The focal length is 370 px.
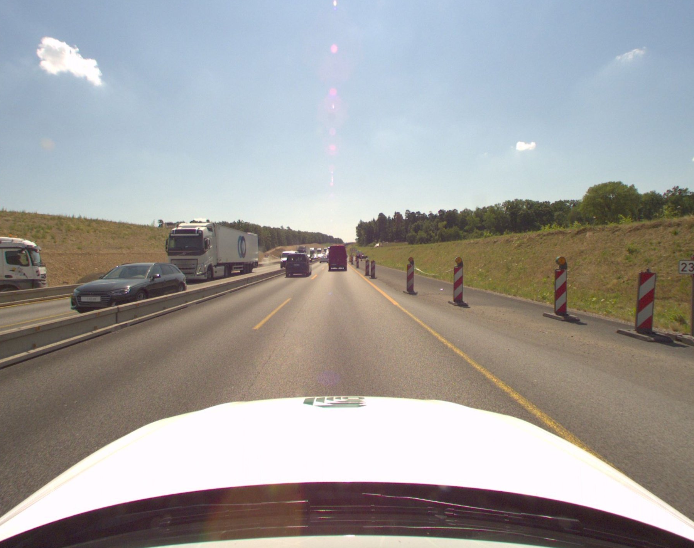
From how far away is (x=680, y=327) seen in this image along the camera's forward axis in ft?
27.9

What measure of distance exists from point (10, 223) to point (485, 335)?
11.7 m

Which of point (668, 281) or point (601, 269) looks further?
point (601, 269)

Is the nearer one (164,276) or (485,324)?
(485,324)

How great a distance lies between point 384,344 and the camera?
21.3 ft

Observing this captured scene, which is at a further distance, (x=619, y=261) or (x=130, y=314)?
(x=619, y=261)

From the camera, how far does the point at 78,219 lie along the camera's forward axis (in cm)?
7648

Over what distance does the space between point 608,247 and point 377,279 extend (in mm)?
12480

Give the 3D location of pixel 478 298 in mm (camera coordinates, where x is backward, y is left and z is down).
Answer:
(-13526, -4594, 833)

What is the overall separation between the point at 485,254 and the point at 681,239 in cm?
1621

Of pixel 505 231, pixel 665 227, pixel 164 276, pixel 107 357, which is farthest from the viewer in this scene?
pixel 505 231

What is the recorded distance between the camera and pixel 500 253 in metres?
28.0

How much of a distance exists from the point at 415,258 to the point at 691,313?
140 ft

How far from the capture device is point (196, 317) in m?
9.53

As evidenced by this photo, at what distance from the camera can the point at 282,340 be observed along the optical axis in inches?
271

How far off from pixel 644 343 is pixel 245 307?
9631mm

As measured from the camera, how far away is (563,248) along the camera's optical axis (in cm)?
2107

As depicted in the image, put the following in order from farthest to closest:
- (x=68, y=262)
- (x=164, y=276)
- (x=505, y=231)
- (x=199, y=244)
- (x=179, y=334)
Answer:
(x=68, y=262) → (x=505, y=231) → (x=199, y=244) → (x=164, y=276) → (x=179, y=334)

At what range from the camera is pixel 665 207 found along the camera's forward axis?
1742 centimetres

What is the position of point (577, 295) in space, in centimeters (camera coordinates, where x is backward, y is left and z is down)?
(-1454, -860, 77)

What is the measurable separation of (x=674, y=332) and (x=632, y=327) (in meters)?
1.03

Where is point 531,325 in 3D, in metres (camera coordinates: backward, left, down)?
(-8.37, -3.97, 1.08)

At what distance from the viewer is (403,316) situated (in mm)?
9580
